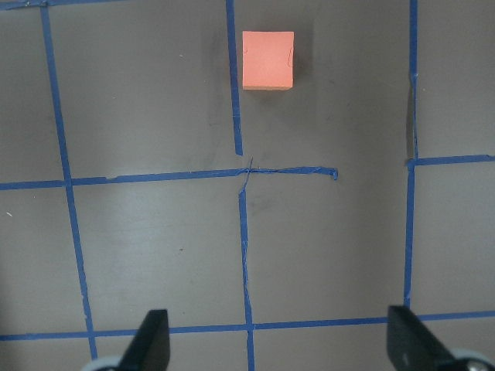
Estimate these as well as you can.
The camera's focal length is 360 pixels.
In the wrist camera, up or down from the end effector centerline, how far is the orange block? [metres]
You need 0.188 meters up.
Camera distance of the orange block? [metres]
0.417 meters or so.
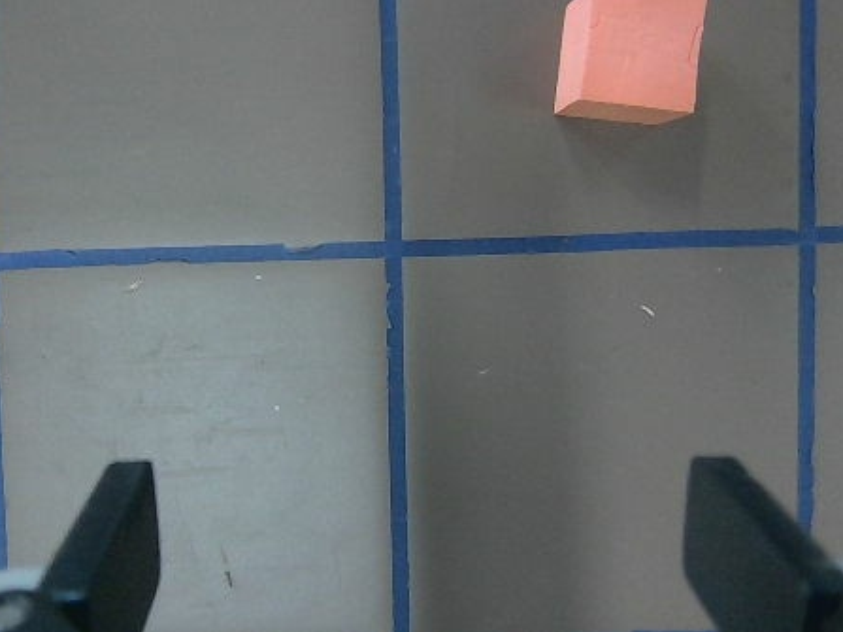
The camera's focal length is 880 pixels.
In the wrist camera, up or down from the end effector centerline, how far is the orange block? [metres]
You need 0.092 meters up.
Camera distance of the orange block? [metres]
0.448 meters or so.
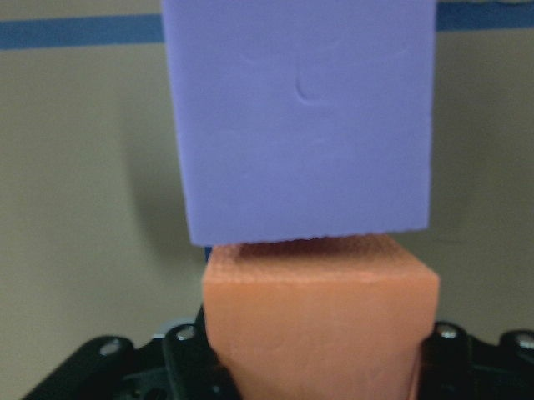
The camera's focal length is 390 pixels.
In the wrist camera, up or down from the end effector centerline, how far is the purple block at <303, 96>? [metres]
You need 0.075 meters up.
Camera distance of the purple block at <303, 96>? [metres]
0.087 meters or so.
